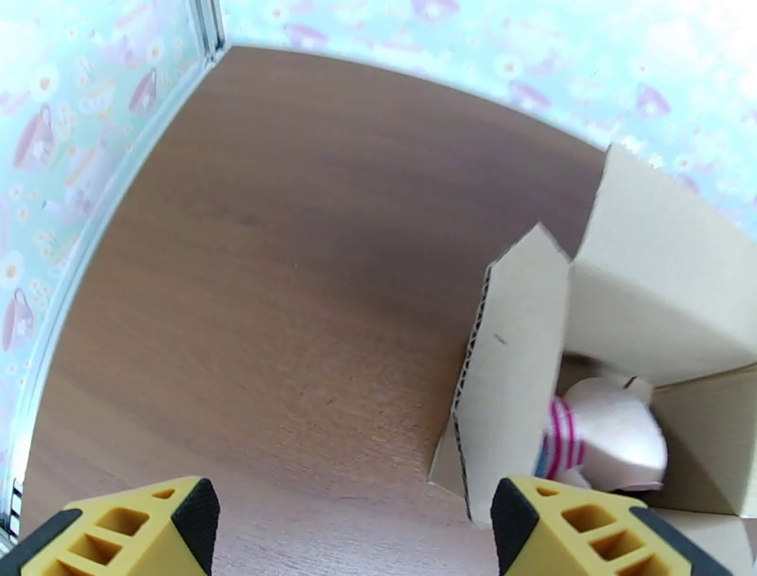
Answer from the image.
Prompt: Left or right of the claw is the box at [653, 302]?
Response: Right.

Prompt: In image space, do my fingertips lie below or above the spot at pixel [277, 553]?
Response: Above.

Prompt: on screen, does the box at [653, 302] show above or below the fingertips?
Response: Above.

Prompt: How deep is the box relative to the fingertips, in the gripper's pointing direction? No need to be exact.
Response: 10 cm.

